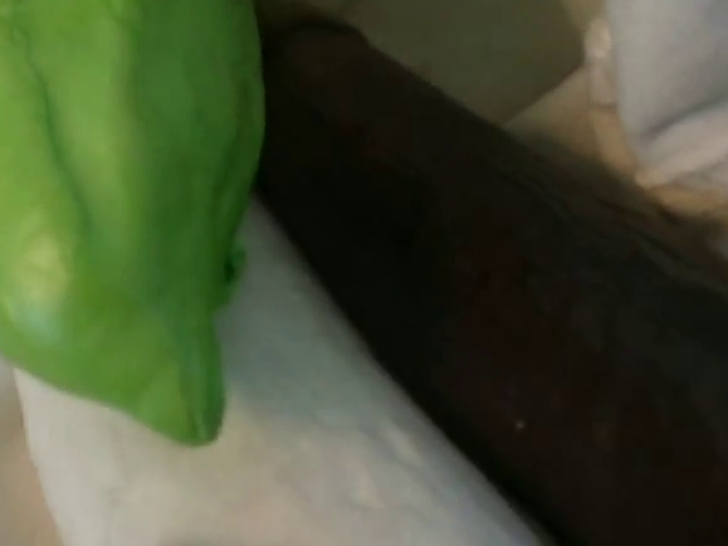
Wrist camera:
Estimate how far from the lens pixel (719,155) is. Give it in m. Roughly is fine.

0.14 meters or so.

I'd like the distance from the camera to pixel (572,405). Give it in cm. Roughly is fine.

About 11 centimeters.

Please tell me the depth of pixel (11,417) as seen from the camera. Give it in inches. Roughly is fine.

Approximately 6 inches.

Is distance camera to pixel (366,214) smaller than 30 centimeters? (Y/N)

Y

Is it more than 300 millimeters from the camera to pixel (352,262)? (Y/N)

N

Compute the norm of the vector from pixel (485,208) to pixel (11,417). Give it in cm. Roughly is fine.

8 centimeters

